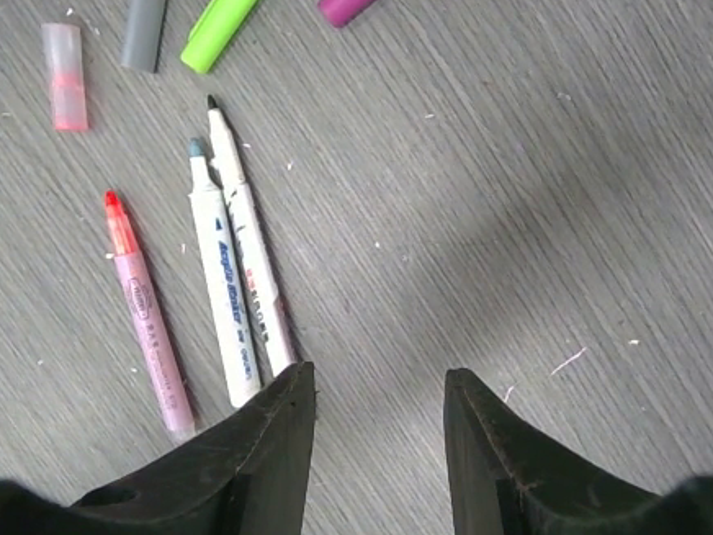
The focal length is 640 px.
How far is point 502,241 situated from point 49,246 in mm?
187

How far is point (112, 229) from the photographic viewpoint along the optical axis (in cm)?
26.0

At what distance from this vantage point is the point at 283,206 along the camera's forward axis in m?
0.253

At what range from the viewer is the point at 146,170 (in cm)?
26.1

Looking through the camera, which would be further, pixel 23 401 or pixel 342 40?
pixel 23 401

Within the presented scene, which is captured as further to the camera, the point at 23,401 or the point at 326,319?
the point at 23,401

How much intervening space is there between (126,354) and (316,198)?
0.353 ft

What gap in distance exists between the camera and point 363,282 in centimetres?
25.1

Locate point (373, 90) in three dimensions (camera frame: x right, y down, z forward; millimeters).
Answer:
(6, -64, 239)

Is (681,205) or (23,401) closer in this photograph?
(681,205)

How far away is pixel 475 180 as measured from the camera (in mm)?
237

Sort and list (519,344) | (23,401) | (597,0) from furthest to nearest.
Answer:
(23,401) → (519,344) → (597,0)

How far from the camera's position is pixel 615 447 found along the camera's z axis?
0.242 metres

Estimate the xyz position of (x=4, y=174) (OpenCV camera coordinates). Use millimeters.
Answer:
(-146, -38, 273)

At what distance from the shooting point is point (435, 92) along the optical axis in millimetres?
235

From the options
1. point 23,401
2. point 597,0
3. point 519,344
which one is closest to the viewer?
point 597,0

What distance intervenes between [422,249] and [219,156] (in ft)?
0.276

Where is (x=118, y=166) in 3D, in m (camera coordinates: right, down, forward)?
(-0.095, -0.040, 0.263)

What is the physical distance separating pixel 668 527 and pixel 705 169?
0.217 metres

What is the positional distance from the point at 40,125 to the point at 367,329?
6.12 inches

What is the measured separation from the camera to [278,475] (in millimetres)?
98

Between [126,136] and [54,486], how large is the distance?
16.4 cm

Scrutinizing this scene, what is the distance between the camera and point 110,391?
0.922ft
